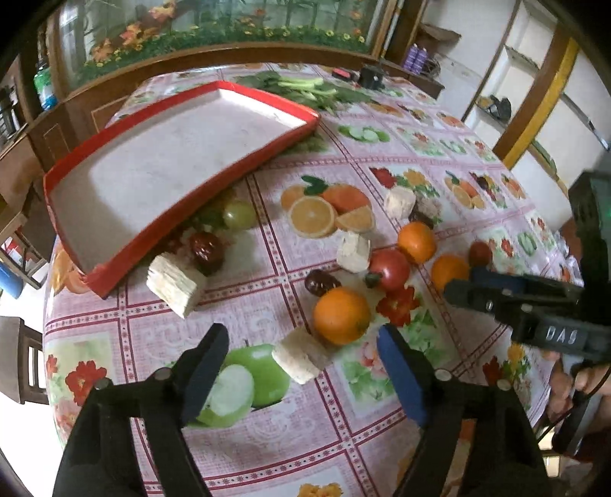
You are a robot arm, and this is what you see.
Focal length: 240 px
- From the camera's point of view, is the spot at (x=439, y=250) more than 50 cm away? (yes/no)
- no
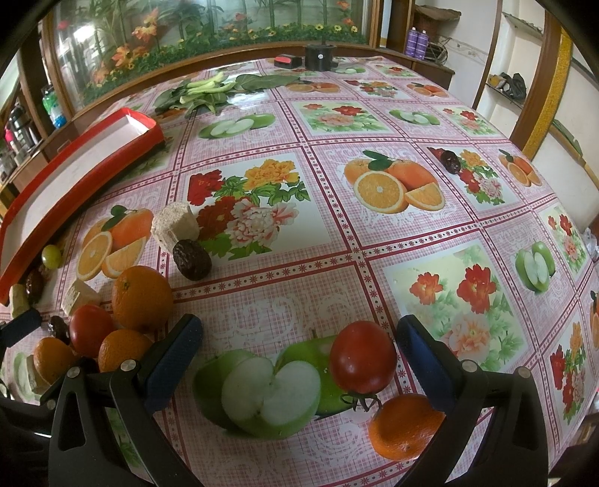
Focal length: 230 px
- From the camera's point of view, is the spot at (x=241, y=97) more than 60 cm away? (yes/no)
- no
